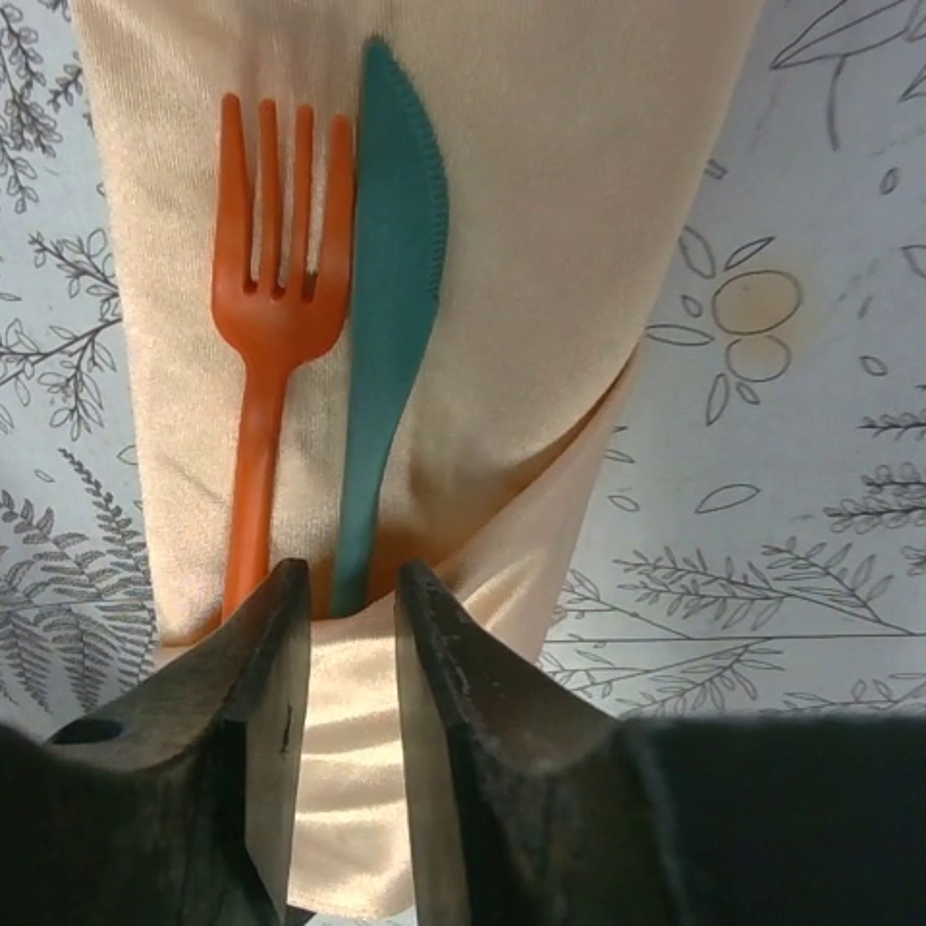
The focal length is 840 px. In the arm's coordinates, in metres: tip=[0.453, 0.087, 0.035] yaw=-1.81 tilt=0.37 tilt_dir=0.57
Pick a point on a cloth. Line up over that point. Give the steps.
Cloth: at (571, 91)
Spot straight below the gripper: (363, 544)
Gap right in the image: about 0.026 m
Gap up in the image: about 0.077 m
Image right, in the arm's axes = (cos(yaw), sin(yaw)) = (cos(-1.81), sin(-1.81)) = (-0.237, -0.972)
Image up, in the arm's axes = (-sin(yaw), cos(yaw)) = (0.972, -0.237)
Move = gap right * image right + gap up * image up = 0.026 * (-0.237, -0.972) + 0.077 * (0.972, -0.237) = (0.069, -0.044) m
New position = tip + move = (0.453, 0.087) + (0.069, -0.044) = (0.522, 0.043) m
Length of the move = sqrt(0.069^2 + (-0.044)^2) = 0.082 m
Lined up already (within 0.02 m)? 0.082 >= 0.02, so no
